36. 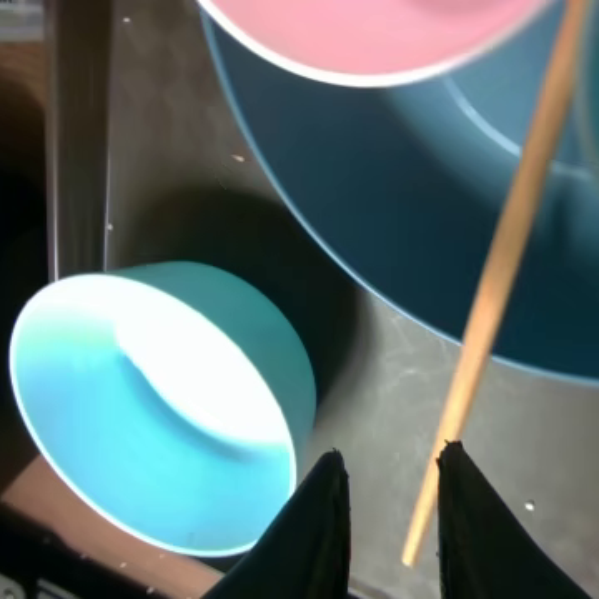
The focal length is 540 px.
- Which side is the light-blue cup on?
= left
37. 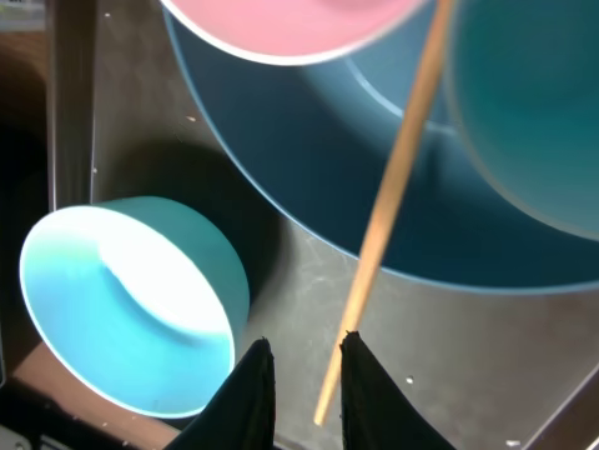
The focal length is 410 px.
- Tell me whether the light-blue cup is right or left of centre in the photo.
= left
